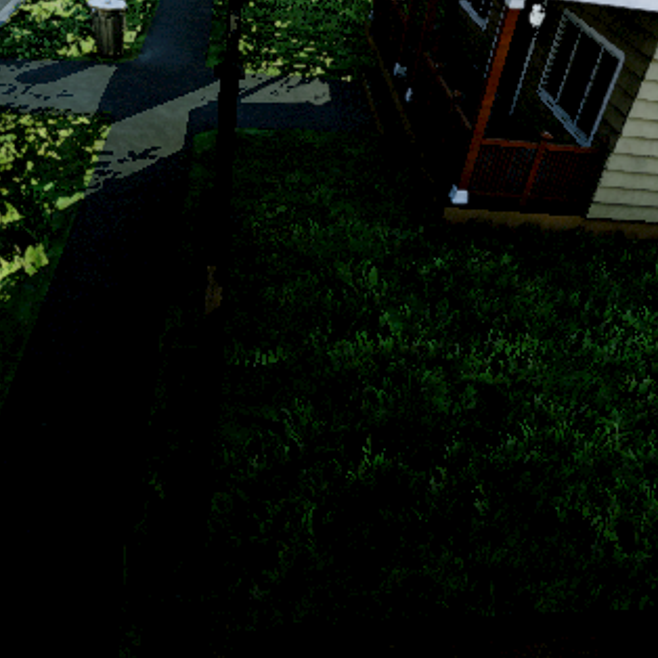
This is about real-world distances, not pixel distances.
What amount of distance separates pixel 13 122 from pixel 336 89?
553cm

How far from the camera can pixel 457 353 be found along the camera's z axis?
6907mm

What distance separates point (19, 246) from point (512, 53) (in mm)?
8759

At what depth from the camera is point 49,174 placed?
8.76 m

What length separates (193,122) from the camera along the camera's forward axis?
10459 millimetres

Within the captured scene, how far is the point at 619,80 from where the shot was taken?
8.07 meters

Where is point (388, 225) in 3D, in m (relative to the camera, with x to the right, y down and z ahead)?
(0.79, -1.42, 8.69)

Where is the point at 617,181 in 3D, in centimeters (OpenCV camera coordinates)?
(382, -200, 860)

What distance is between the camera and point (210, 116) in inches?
420

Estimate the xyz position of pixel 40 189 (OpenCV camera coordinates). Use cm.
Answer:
(-373, -186, 857)

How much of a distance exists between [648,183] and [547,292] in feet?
7.54

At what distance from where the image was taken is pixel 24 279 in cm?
729

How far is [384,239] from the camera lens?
8.26m

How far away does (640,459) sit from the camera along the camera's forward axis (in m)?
6.26

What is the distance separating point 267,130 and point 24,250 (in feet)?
14.5

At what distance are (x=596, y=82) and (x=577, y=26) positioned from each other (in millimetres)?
1095

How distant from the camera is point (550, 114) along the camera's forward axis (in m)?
9.89

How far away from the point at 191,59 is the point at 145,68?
102 centimetres
